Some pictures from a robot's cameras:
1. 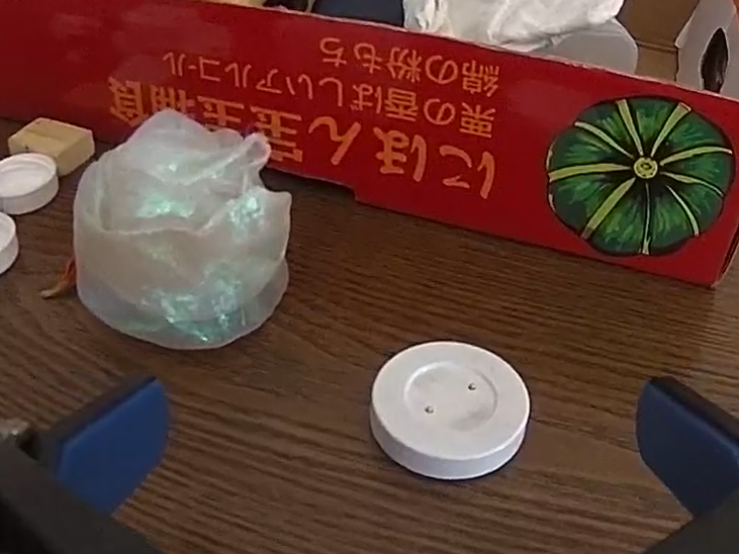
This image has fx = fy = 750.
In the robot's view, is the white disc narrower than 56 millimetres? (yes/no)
Yes
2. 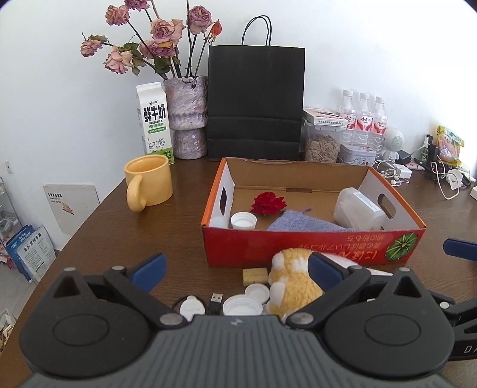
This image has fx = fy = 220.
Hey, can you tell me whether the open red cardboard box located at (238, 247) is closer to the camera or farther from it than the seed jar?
Closer
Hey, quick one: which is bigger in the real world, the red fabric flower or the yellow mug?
The yellow mug
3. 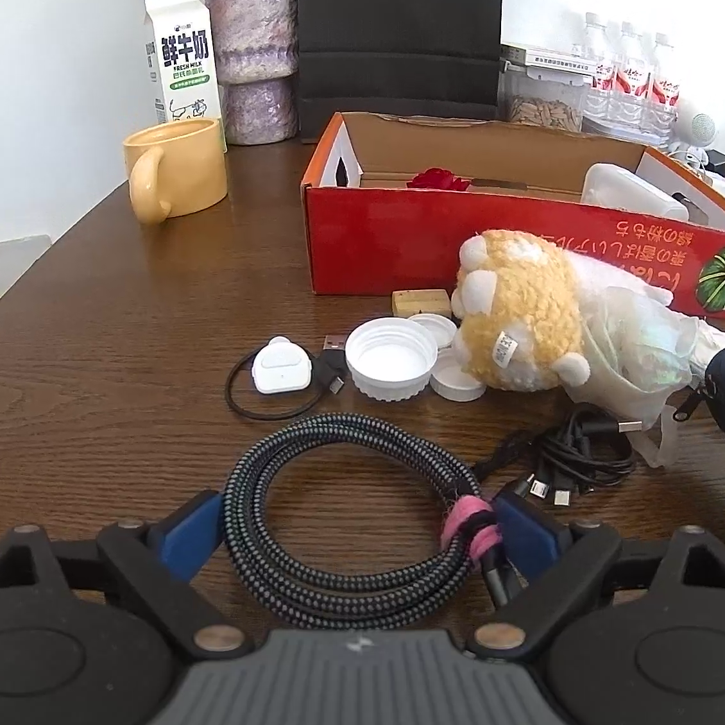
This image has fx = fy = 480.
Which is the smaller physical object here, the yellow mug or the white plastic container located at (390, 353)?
The white plastic container
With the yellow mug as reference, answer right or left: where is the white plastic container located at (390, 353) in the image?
Right
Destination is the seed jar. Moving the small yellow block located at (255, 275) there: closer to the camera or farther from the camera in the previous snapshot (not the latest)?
Farther
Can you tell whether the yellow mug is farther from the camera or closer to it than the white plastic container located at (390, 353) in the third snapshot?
Farther
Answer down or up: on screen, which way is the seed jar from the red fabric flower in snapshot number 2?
Up
